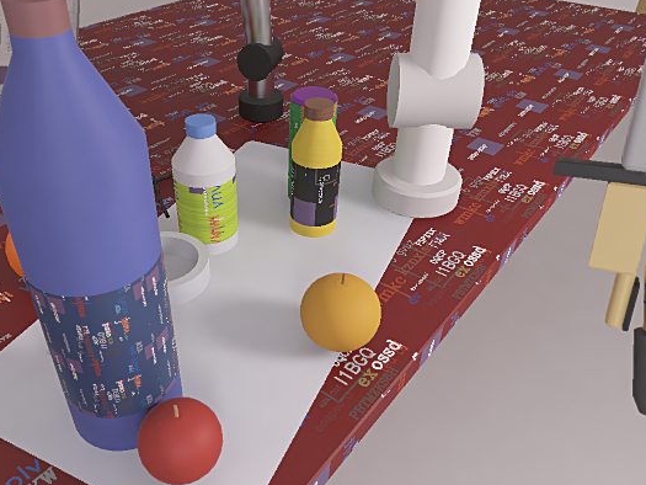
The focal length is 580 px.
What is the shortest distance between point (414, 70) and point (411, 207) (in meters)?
0.154

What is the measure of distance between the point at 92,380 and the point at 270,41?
61.7 cm

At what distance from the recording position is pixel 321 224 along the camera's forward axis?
0.649 m

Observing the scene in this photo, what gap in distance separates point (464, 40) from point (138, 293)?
430 mm

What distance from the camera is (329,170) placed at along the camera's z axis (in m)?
0.611

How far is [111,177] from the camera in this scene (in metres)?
0.299

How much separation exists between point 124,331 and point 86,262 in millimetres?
61

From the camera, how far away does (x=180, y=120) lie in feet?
2.943

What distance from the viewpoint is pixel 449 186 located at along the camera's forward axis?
0.695m

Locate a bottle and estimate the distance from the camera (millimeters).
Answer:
(83, 223), 302 millimeters

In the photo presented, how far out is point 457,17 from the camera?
1.925 ft

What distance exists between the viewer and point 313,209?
0.635 metres

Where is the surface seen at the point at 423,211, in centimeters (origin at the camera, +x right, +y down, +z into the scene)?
(11.7, -3.6, 68.9)

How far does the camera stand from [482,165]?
2.682ft

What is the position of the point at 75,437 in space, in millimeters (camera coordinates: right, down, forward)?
(-190, 150, 426)
